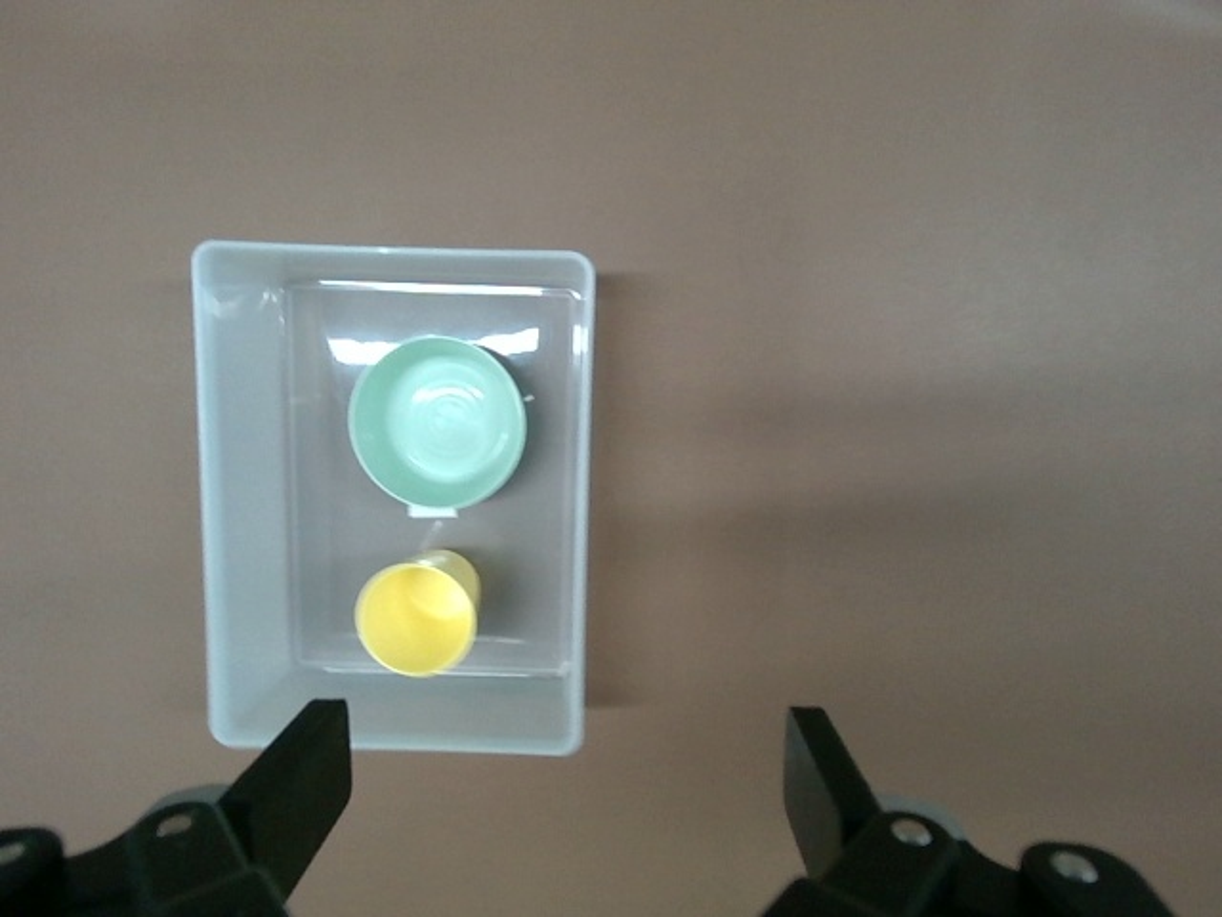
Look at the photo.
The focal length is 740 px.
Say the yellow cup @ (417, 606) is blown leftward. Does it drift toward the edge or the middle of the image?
the edge
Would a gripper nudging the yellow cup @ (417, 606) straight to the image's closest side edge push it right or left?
left
